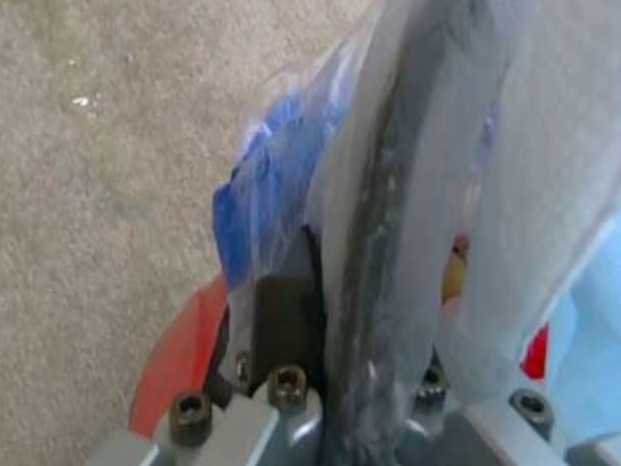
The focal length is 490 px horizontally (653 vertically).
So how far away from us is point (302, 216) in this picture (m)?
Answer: Estimated at 0.130 meters.
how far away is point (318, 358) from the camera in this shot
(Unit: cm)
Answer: The depth is 10.0 centimeters.
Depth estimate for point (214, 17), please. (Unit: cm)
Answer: Maybe 59.5 centimeters.
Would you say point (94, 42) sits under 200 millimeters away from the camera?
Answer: no
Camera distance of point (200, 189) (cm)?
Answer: Roughly 49.0 centimeters from the viewpoint.
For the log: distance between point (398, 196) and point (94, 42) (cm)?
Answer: It comes to 49.2 centimeters.
